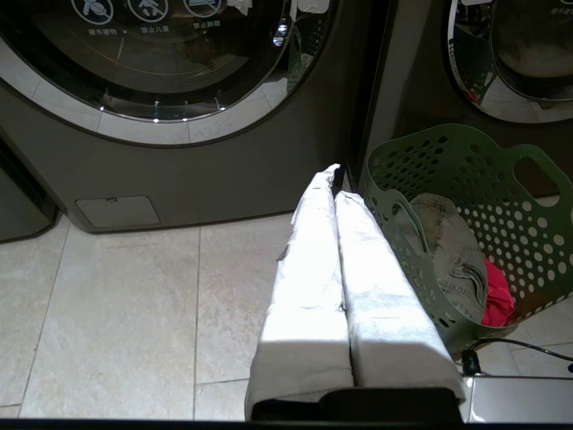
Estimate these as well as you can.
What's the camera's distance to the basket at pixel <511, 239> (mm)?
762 mm, roughly.

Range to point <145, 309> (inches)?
About 37.1 in.

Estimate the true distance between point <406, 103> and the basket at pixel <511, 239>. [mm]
Just about 346 mm.

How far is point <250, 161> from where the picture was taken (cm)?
Close to 87.5 cm.

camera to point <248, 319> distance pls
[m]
I'd say 0.916 m.

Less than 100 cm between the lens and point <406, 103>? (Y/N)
Y

